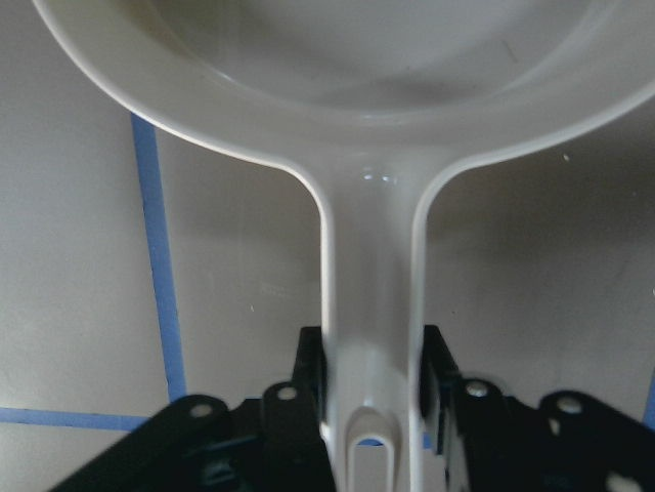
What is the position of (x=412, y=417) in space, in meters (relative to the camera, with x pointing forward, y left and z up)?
(0.144, -0.023, -0.052)

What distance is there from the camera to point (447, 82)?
186 millimetres

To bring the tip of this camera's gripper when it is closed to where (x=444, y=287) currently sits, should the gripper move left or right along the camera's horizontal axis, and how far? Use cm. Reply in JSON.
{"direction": "right", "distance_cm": 3.8}

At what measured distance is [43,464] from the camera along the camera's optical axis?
26.7 cm

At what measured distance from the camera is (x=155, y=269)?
0.734 ft

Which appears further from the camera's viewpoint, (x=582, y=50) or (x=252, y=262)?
(x=252, y=262)

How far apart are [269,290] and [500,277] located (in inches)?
4.14

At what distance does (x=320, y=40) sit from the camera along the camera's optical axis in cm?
18.3

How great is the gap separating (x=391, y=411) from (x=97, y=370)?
0.169 m

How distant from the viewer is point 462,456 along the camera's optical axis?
0.298 feet

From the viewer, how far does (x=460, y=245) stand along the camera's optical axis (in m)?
0.210

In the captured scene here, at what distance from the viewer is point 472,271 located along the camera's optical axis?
214mm

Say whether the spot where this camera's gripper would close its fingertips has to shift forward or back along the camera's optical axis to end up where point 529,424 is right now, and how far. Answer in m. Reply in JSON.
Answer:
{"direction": "back", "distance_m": 0.060}

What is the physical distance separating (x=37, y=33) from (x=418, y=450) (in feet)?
0.701

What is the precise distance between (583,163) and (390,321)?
0.112 meters

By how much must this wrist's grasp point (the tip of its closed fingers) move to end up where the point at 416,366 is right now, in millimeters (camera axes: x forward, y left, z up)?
(-16, -13, 2)

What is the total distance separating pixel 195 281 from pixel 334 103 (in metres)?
0.104

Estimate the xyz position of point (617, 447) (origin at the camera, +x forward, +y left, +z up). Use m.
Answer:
(0.090, -0.053, -0.038)

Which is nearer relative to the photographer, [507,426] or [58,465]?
[507,426]

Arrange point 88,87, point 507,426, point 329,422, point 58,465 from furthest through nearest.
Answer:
point 58,465, point 88,87, point 329,422, point 507,426

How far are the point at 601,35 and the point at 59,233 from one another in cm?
23.8

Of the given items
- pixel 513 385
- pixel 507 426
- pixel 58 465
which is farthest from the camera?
pixel 58 465

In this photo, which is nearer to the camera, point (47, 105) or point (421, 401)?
point (421, 401)

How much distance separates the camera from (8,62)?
0.198 meters

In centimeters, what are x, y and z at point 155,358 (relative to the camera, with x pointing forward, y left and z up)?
(23.9, 9.0, -5.7)

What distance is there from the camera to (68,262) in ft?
0.741

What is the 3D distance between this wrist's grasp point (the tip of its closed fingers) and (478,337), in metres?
0.085
